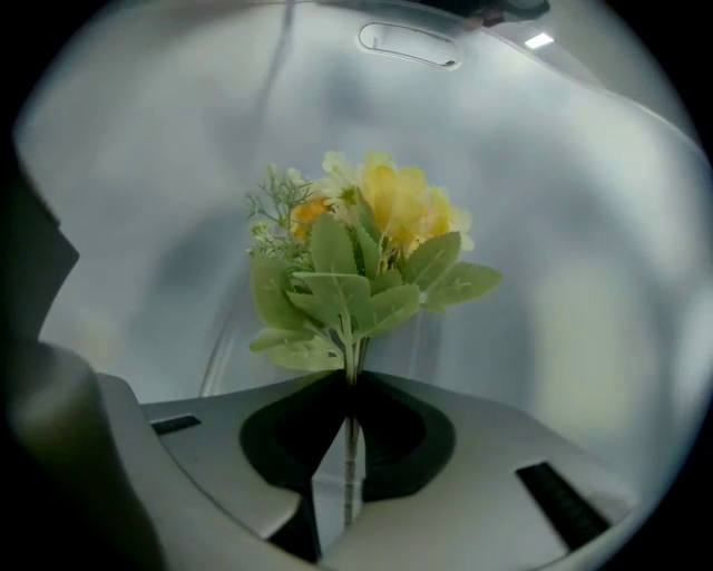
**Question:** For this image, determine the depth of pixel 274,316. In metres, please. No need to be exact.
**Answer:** 0.11

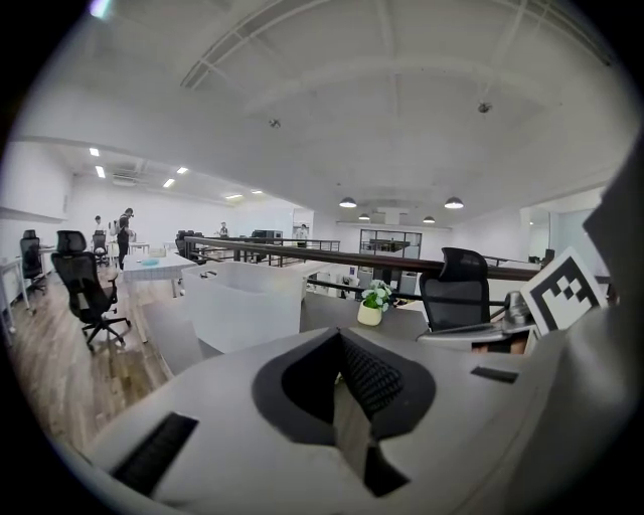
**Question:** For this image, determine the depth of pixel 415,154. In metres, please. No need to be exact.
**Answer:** 2.90

